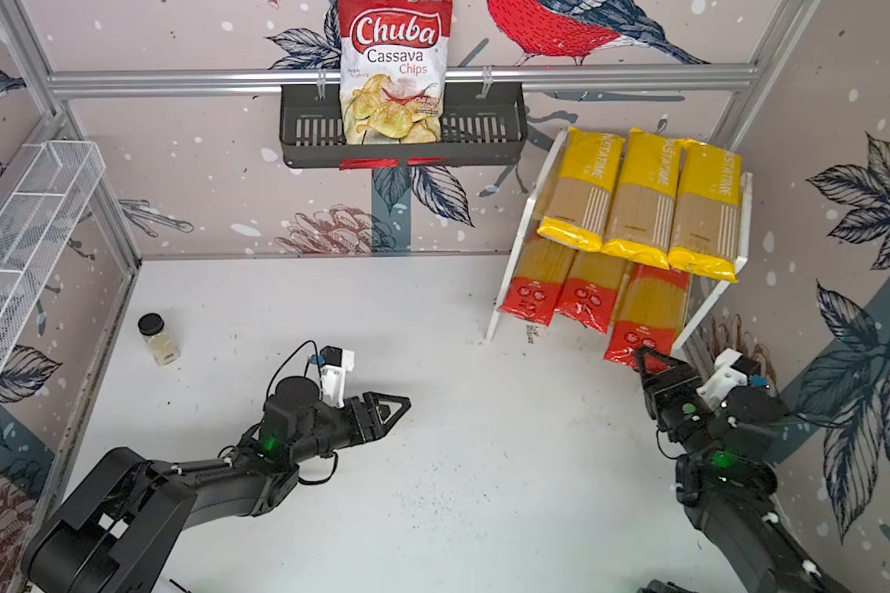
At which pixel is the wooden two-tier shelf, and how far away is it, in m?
(520, 241), 0.876 m
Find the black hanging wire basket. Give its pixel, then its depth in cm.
(480, 120), 96.2 cm
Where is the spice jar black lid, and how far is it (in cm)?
(158, 339), 99.9 cm
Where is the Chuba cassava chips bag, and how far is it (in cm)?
(392, 79), 87.9 cm
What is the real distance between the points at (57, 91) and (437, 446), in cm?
88.2
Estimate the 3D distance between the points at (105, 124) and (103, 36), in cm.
16.2
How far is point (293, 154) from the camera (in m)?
0.937
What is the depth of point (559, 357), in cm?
107.3
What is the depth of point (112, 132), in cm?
105.4
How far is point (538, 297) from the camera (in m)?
0.913
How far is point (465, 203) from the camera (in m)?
1.194
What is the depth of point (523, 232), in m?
0.859
